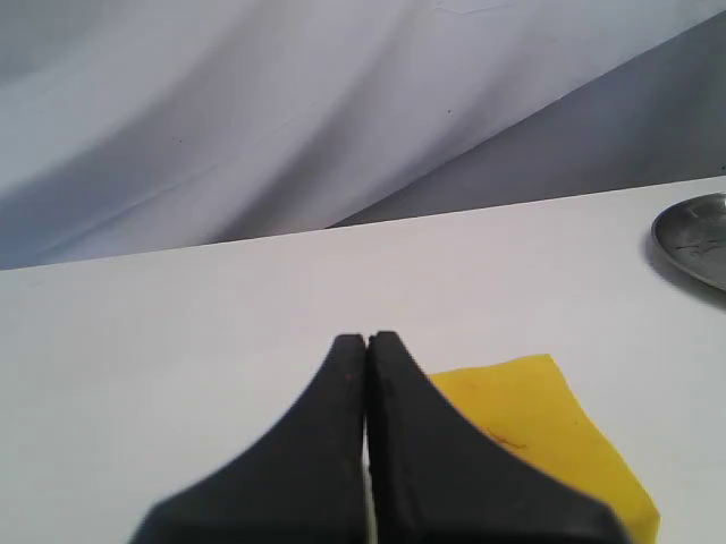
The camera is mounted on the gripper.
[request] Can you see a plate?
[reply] Yes
